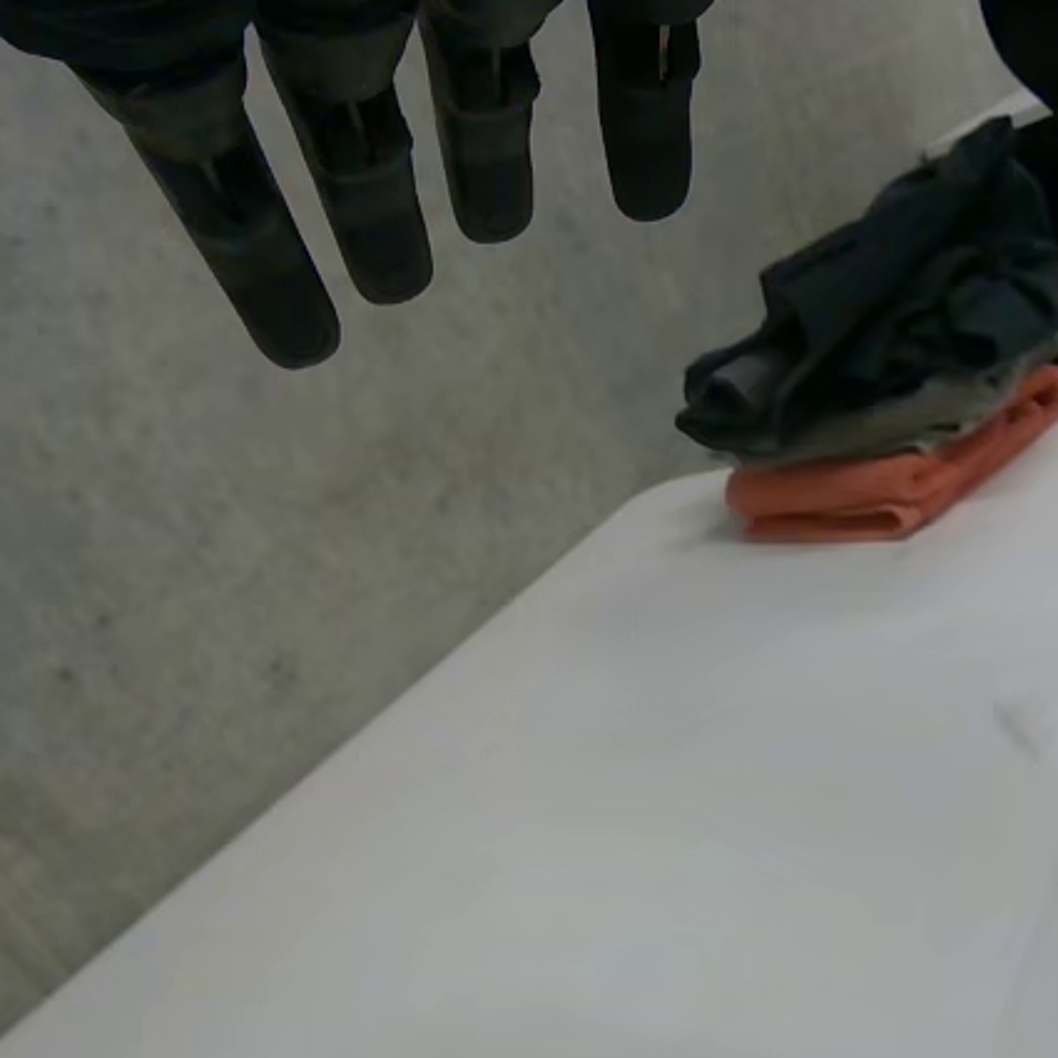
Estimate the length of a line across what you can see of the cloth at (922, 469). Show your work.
True size ≈ 22.8 cm
Edges: (747, 529), (1051, 425)
Apparent size = √((1051 - 747)² + (529 - 425)²) = 321 px
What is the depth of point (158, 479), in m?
0.65
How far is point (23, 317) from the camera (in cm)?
59.4
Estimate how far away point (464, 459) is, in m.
0.85
